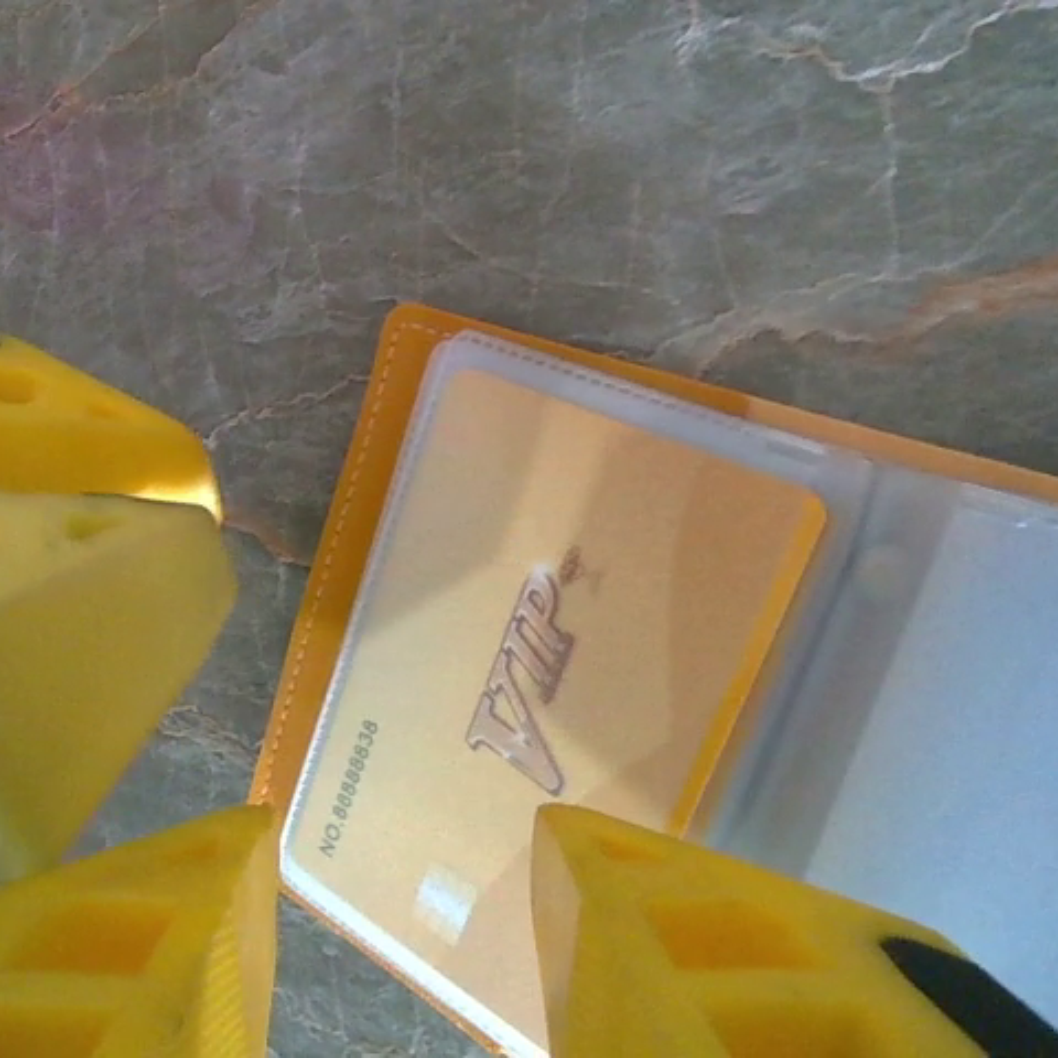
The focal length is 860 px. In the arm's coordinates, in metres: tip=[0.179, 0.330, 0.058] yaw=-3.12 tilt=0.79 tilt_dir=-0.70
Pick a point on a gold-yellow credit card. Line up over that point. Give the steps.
Gold-yellow credit card: at (574, 596)
Spot straight below the gripper: (554, 780)
Error right in the picture ≈ 0.003 m
Error up in the picture ≈ 0.026 m
Picture right, in the arm's axes = (cos(yaw), sin(yaw)) = (cos(-3.12), sin(-3.12)) = (-1.000, -0.022)
Picture up, in the arm's axes = (-sin(yaw), cos(yaw)) = (0.022, -1.000)
Move = error right · picture right + error up · picture up = 0.003 · (-1.000, -0.022) + 0.026 · (0.022, -1.000) = (-0.002, -0.026) m
Goal = tip + move = (0.179, 0.330) + (-0.002, -0.026) = (0.177, 0.304) m
Distance to move = √((-0.002)² + (-0.026)²) = 0.026 m
Lined up to begin with (within 0.02 m)? 0.026 ≥ 0.02, so no
